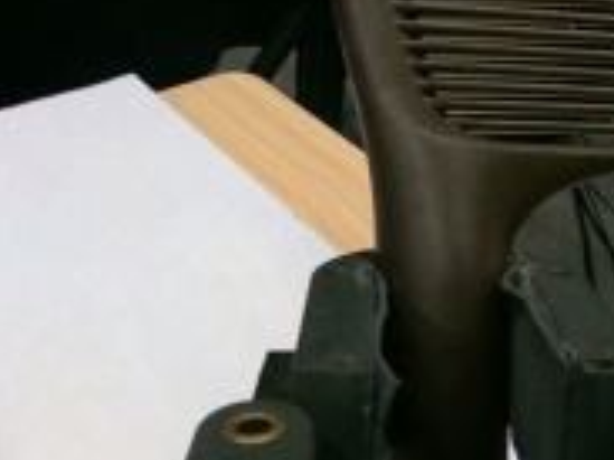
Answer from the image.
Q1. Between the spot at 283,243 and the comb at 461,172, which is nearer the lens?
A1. the comb at 461,172

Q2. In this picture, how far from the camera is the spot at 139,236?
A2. 419 mm

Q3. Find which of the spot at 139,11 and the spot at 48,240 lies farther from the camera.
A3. the spot at 139,11

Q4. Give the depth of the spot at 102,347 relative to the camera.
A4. 355 mm

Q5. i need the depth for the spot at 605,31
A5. 114 mm

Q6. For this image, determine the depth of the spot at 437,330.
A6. 97 mm

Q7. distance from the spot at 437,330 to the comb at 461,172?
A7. 22 mm

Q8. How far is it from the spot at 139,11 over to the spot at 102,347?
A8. 745 mm

